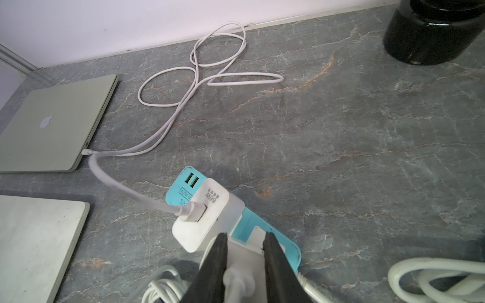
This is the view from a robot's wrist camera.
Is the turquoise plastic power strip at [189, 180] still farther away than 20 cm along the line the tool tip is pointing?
No
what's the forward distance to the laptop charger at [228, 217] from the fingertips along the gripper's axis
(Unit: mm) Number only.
43
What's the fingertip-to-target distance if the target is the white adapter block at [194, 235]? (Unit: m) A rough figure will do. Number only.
0.05
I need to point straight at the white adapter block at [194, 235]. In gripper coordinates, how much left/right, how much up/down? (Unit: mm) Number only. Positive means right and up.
-38, -26
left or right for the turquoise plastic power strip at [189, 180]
left
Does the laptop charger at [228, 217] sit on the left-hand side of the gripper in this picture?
Yes
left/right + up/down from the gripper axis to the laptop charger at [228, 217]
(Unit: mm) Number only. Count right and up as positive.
-14, -27
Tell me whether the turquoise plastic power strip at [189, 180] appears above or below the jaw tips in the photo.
Above
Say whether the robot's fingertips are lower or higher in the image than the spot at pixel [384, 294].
Higher
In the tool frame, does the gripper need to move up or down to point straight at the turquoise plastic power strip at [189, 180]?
down
